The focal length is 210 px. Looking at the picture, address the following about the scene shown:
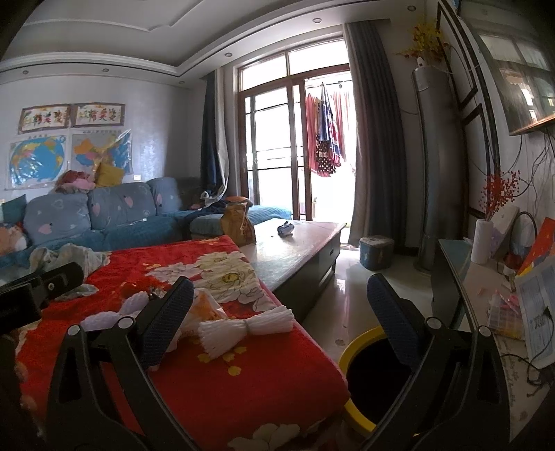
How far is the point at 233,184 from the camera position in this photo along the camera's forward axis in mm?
3054

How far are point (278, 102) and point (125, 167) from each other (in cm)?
243.2

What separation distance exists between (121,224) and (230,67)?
2.77 meters

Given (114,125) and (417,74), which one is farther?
(114,125)

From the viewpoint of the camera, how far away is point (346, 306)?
4.205 ft

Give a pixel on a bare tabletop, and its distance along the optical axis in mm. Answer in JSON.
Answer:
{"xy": [295, 243], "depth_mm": 1297}

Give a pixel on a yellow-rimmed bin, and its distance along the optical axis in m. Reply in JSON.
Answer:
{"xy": [350, 360], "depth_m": 0.287}

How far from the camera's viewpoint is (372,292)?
101 mm

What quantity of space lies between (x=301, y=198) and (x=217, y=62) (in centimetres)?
246.8

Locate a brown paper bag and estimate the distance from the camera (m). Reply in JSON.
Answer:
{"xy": [237, 222], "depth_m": 1.238}

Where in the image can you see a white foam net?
(246, 329)

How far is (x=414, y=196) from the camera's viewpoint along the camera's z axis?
176.1 cm

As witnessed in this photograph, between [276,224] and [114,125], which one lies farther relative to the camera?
[114,125]

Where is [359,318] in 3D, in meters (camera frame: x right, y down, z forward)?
(0.496, 0.591, 1.136)

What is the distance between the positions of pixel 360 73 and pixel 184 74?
2707mm

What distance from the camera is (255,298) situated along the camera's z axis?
0.40 m

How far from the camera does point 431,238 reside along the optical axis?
1.48m

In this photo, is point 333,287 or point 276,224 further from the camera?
point 276,224

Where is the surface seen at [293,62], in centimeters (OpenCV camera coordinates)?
(22.5, -220.7, 237.6)

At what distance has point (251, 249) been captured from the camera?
119.9 centimetres

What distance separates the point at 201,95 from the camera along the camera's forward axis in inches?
123.34

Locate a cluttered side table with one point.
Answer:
(492, 301)
